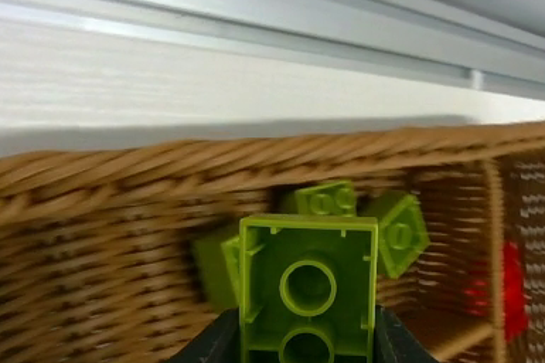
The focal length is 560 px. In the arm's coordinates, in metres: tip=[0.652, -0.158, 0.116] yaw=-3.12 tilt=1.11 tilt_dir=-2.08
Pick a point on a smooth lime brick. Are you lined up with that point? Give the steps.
Smooth lime brick: pixel (307, 265)
Going straight down, the gripper lands at: (308, 320)
Offset right in the picture ≈ -0.009 m
Offset up in the picture ≈ 0.015 m
Picture right, in the arm's axes = (cos(yaw), sin(yaw)) = (cos(-3.12), sin(-3.12)) = (-1.000, -0.022)
Picture up, in the arm's axes = (-sin(yaw), cos(yaw)) = (0.022, -1.000)
Move = offset right * picture right + offset up * picture up = -0.009 * (-1.000, -0.022) + 0.015 * (0.022, -1.000) = (0.009, -0.015) m
Target = tip + move = (0.652, -0.158) + (0.009, -0.015) = (0.661, -0.173) m
Distance to move = sqrt(0.009^2 + (-0.015)^2) = 0.017 m
Lined up (within 0.02 m)? 0.017 < 0.02, so yes
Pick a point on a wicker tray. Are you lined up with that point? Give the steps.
Wicker tray: pixel (37, 285)
Going straight down, the gripper lands at: (308, 320)
Offset right in the picture ≈ -0.041 m
Offset up in the picture ≈ 0.009 m
Picture right, in the arm's axes = (cos(yaw), sin(yaw)) = (cos(-3.12), sin(-3.12)) = (-1.000, -0.022)
Picture up, in the arm's axes = (-sin(yaw), cos(yaw)) = (0.022, -1.000)
Move = offset right * picture right + offset up * picture up = -0.041 * (-1.000, -0.022) + 0.009 * (0.022, -1.000) = (0.041, -0.008) m
Target = tip + move = (0.652, -0.158) + (0.041, -0.008) = (0.693, -0.166) m
Distance to move = sqrt(0.041^2 + (-0.008)^2) = 0.042 m
Lined up (within 0.02 m)? 0.042 >= 0.02, so no
